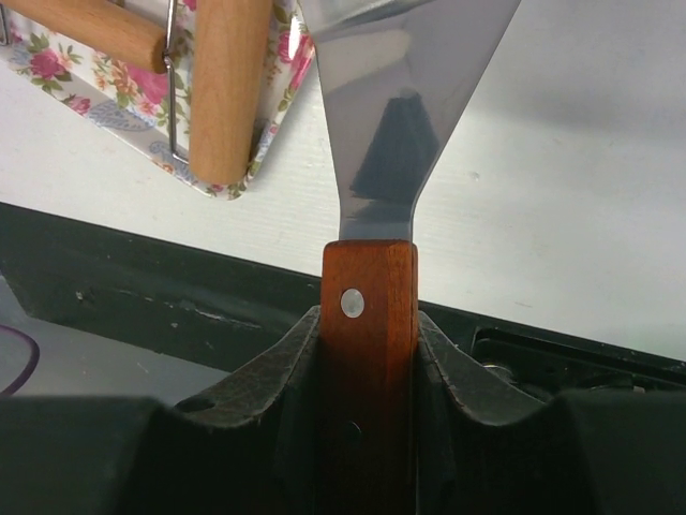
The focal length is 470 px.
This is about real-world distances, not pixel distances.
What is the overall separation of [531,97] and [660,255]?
0.108 metres

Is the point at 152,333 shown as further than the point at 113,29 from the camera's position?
Yes

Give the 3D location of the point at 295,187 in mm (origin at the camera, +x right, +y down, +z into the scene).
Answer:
(-27, -41, 276)

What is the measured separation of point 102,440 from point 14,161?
38.7 centimetres

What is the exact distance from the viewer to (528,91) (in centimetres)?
20.1

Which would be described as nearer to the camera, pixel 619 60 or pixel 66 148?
pixel 619 60

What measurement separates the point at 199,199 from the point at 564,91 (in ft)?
0.726

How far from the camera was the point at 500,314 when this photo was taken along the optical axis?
0.927 feet

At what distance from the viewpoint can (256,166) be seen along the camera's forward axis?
256 mm

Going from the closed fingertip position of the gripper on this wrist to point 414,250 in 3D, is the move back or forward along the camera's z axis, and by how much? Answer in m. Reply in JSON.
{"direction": "back", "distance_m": 0.038}

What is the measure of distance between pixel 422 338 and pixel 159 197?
259mm

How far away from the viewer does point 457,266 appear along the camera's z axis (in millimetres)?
271

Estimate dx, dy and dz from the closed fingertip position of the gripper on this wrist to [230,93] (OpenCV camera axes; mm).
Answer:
(-59, -93, 68)

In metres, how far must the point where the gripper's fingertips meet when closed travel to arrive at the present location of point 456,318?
0.161

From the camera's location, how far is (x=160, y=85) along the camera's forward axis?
0.853 ft

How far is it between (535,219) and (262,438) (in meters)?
0.215

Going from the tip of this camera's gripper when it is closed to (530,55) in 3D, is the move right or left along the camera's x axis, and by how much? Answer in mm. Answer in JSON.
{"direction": "right", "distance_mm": 72}

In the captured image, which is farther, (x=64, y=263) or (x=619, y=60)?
(x=64, y=263)

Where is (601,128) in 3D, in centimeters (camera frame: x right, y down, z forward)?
(11.6, -5.8, 19.9)

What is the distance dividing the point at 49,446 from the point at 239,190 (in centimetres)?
24.4

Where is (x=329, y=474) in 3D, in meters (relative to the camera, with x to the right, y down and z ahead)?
(-0.003, 0.051, 0.108)

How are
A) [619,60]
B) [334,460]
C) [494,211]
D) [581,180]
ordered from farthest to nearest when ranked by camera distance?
[494,211] > [581,180] > [619,60] > [334,460]

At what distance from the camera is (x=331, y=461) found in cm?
10.8

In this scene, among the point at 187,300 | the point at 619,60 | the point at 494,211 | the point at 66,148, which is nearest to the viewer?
the point at 619,60

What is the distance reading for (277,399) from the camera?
7.3cm

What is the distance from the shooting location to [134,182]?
317 millimetres

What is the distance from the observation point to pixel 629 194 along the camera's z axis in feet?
0.696
